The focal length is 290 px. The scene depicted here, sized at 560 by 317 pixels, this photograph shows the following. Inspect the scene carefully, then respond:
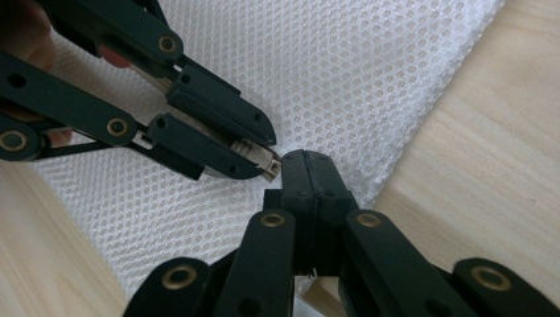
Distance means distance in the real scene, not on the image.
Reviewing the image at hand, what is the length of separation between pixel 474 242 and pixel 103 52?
143 millimetres

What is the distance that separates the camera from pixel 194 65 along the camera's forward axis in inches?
3.74

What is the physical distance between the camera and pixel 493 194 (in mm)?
98

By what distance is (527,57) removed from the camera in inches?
4.13

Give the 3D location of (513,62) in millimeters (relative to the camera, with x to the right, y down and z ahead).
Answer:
(87, -35, 106)

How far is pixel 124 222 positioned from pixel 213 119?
70mm

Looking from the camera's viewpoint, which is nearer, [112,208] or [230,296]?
[230,296]

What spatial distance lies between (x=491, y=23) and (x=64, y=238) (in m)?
0.210

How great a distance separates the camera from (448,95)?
10.9 cm

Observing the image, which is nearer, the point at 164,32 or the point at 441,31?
the point at 164,32

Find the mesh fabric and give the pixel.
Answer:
(344, 68)

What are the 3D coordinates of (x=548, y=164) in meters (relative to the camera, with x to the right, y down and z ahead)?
(0.091, 0.002, 0.096)

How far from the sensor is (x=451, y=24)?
0.110m

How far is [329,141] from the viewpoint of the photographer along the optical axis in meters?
0.107

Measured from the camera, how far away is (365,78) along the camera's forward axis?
0.107 m

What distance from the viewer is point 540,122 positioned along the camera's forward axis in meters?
0.099

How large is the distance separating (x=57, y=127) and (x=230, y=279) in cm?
6.4
